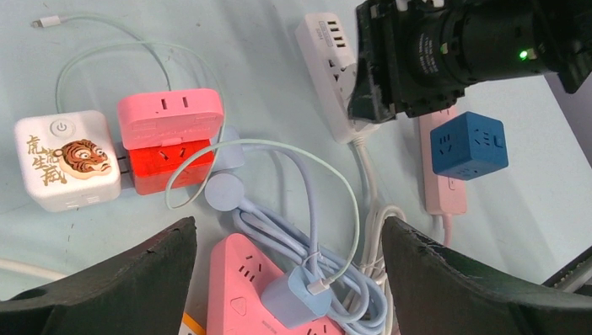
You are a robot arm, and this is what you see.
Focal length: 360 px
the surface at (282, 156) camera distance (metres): 0.40
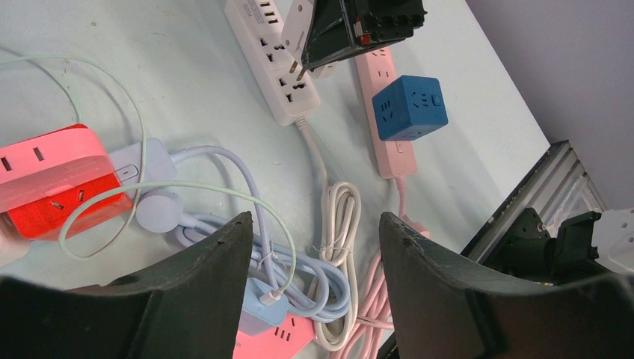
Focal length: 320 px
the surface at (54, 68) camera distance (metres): 0.29
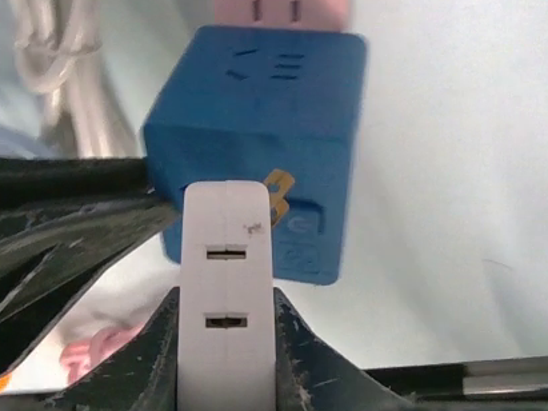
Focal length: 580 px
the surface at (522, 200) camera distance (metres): 0.26
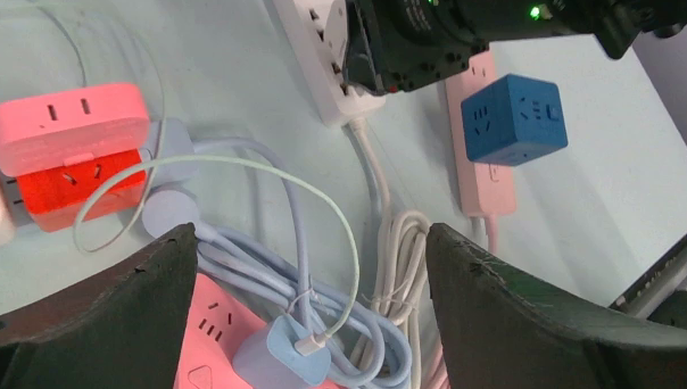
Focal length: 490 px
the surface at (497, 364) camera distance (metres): 0.10
